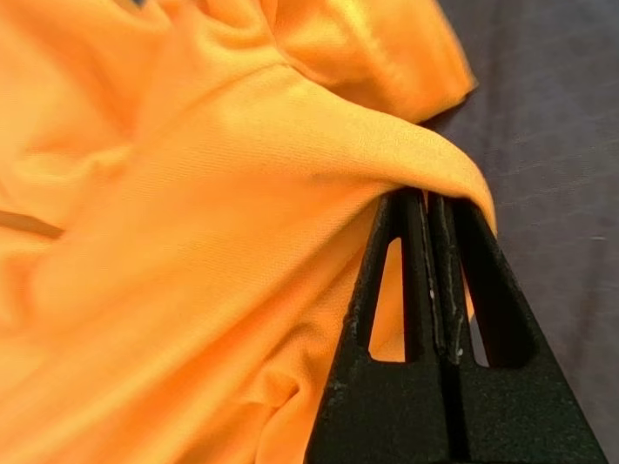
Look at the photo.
Between pixel (287,130) and pixel (579,254), the one that comes first in depth is pixel (287,130).
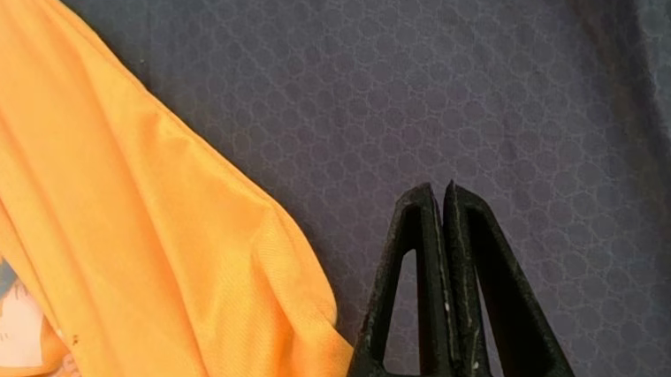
Between pixel (34,337) and pixel (643,258), the one that comes first in depth is pixel (643,258).
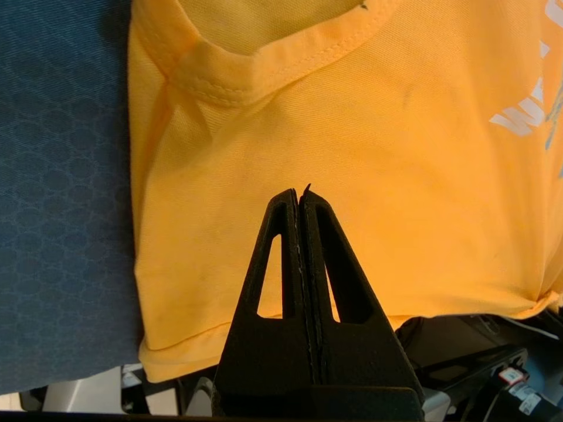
Between pixel (6,17) and pixel (419,250), the one that comes first in depth is pixel (6,17).
